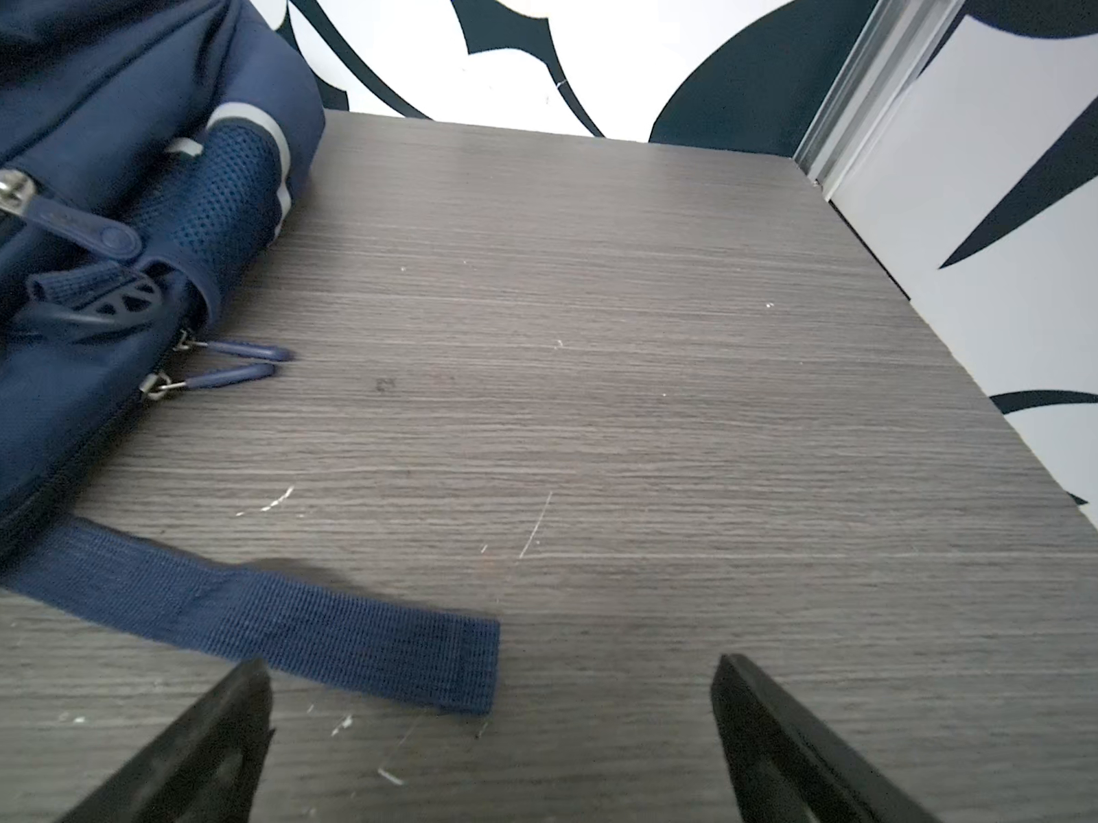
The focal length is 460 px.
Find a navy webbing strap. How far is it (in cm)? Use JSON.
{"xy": [414, 655], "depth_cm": 13.7}
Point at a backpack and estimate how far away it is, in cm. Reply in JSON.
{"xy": [94, 141], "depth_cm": 17.3}
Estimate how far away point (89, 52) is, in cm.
18.9
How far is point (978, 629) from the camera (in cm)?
16.3
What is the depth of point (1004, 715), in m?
0.146
